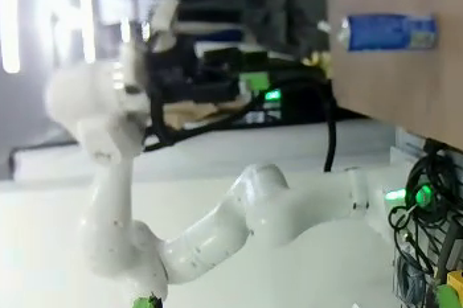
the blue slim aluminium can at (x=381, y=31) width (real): 5.0cm
